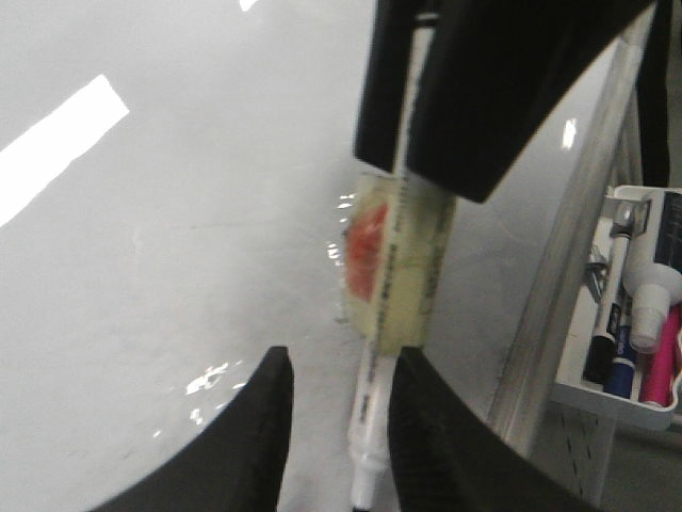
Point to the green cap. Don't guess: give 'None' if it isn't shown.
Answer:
None
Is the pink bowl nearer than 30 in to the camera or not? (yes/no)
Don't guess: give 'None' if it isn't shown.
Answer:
None
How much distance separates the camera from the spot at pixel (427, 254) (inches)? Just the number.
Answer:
4.9
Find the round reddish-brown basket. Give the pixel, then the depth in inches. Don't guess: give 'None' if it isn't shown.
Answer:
None
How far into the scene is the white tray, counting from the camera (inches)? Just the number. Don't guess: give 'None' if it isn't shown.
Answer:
15.7
